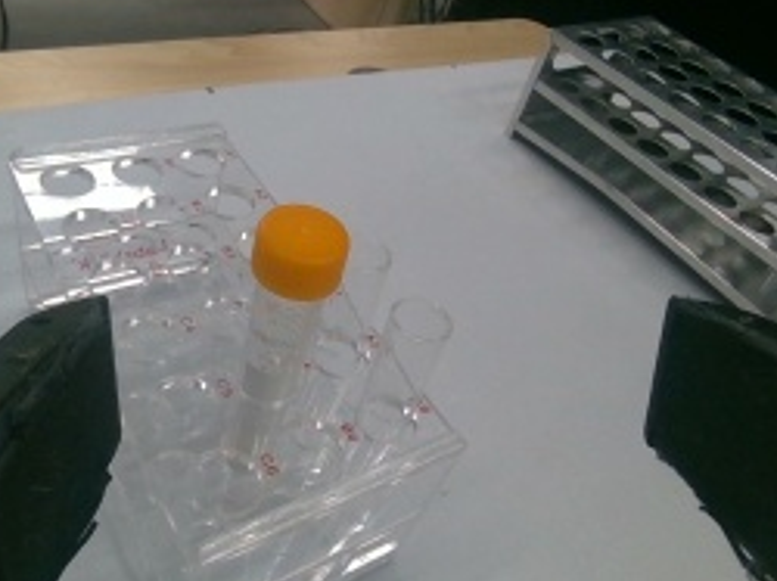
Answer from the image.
the orange cap @ column 303, row 237 width (real): 19 mm
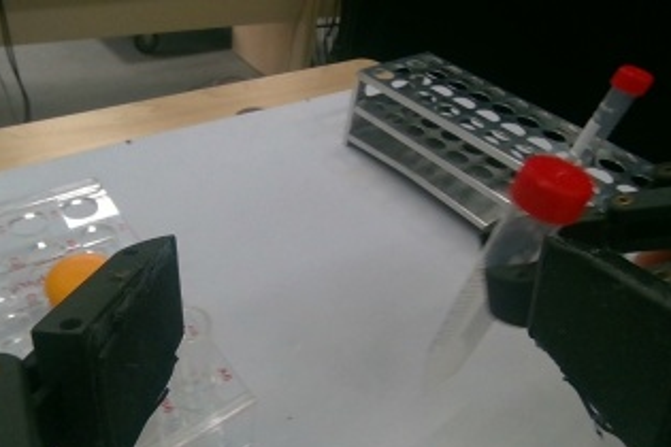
the red cap @ column 552, row 188 width (real): 20 mm
